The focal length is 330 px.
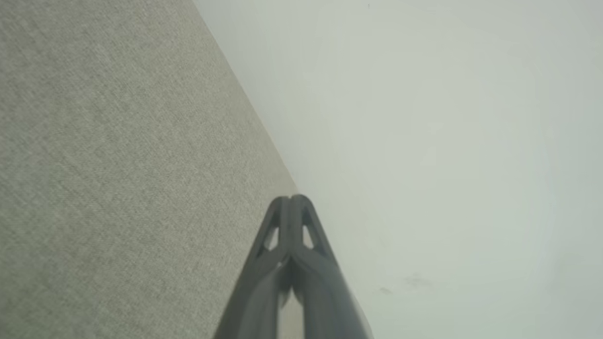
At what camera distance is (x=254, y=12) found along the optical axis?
0.527 metres

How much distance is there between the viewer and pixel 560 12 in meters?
0.483

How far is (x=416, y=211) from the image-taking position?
734mm

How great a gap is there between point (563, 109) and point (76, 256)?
71.7 cm

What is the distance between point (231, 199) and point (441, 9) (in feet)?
1.419

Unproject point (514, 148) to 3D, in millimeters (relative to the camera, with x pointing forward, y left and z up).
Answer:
(623, -405, 40)

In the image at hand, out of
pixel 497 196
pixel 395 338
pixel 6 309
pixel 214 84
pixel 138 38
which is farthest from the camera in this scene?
pixel 395 338

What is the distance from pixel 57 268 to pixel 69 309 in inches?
0.75

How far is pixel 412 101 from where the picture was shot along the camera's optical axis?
1.916 ft

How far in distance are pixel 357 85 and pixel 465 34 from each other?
18.1 cm

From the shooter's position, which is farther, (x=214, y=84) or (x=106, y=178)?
(x=214, y=84)

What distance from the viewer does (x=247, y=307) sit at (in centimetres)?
6.6

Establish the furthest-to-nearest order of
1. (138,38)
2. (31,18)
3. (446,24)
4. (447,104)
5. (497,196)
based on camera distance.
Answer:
(497,196), (447,104), (446,24), (138,38), (31,18)

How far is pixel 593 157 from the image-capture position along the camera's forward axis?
0.616 meters

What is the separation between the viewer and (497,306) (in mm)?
914

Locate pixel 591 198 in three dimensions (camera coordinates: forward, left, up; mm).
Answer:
(673, -610, -59)

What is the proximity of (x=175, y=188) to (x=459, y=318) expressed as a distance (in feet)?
3.334

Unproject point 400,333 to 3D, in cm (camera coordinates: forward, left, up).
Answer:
(104.1, -31.9, -52.9)

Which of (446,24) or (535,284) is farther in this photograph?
(535,284)

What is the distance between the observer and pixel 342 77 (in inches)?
22.48

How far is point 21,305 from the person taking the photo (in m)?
0.129

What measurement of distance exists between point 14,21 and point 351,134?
1.740 ft

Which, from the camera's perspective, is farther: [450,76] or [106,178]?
[450,76]
